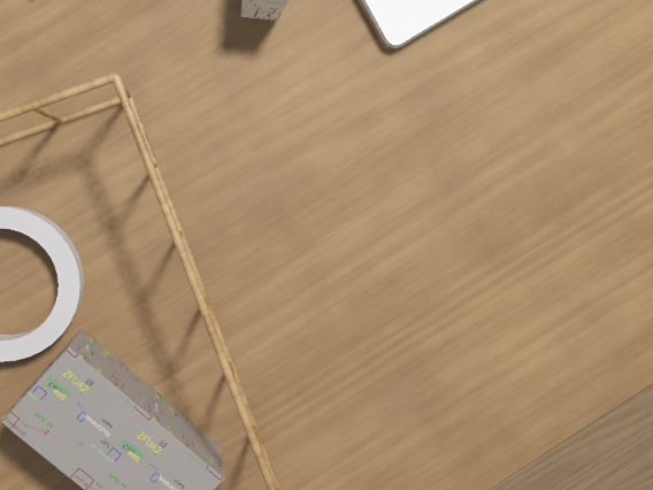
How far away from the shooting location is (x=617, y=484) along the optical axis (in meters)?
1.563

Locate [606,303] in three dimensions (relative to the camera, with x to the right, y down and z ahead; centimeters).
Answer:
(21.1, 4.4, 68.7)

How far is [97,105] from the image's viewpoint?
24.17 inches

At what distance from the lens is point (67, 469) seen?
559 millimetres

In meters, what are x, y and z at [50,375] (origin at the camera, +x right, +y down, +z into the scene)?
(-0.172, 0.081, 0.553)

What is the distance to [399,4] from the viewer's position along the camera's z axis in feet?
2.074

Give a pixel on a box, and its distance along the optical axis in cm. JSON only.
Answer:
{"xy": [117, 439], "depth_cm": 56.2}

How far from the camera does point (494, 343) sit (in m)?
0.676

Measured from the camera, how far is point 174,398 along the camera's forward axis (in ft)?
2.104

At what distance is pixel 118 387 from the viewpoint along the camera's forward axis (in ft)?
1.857

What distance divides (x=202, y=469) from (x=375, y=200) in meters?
0.226

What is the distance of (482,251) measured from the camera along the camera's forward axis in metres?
0.669
